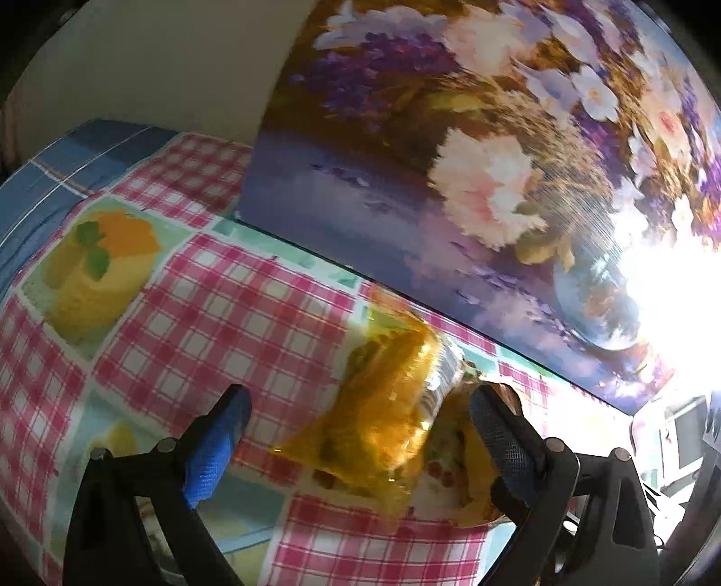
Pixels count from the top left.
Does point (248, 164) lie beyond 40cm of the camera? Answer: No
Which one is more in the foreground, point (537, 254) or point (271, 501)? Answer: point (271, 501)
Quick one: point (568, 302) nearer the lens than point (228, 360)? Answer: No
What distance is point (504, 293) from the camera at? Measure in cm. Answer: 18.7
